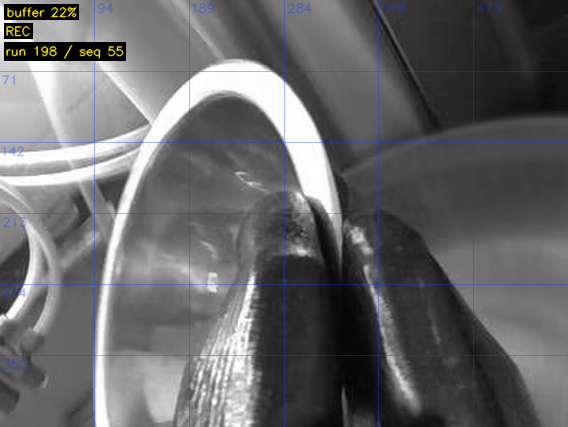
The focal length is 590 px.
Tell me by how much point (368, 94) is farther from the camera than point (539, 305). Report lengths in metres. about 0.040 m
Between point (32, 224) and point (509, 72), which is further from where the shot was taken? point (32, 224)
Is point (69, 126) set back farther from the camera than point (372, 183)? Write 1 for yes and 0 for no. 1
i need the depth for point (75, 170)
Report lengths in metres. about 0.366 m
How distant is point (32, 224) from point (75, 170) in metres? about 0.074 m
